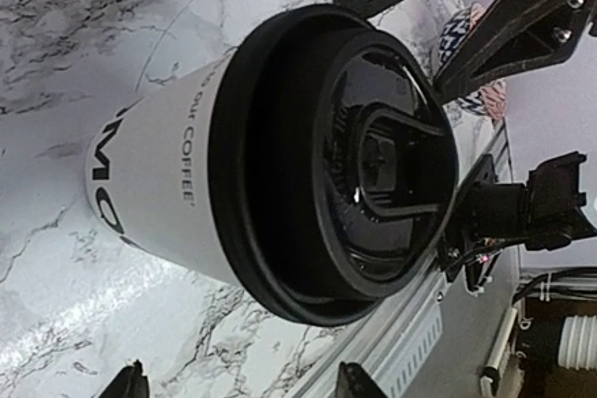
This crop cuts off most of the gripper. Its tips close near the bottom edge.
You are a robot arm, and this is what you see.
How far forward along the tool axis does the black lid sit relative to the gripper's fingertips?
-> 25 millimeters.
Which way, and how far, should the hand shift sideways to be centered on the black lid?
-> Right by 20 millimeters.
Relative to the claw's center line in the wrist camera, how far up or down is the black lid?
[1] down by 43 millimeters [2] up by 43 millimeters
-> [2]
